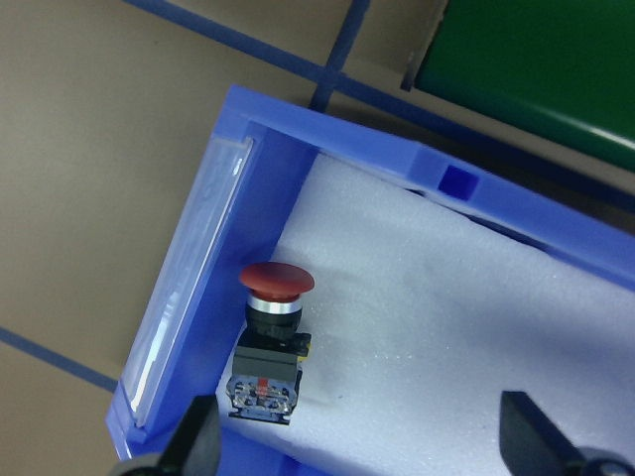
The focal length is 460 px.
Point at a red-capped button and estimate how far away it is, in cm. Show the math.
Pixel: (272, 282)
Opposite edges: (241, 282), (314, 282)
Size in the image = 314 - 241 = 73 px
Real size ~ 3.7 cm
Distance from the camera = focal length * real size / size in the image = 460 * 3.7 / 73 = 23.3 cm
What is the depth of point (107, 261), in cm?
30.1
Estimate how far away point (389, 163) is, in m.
0.14
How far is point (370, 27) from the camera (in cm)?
26.7
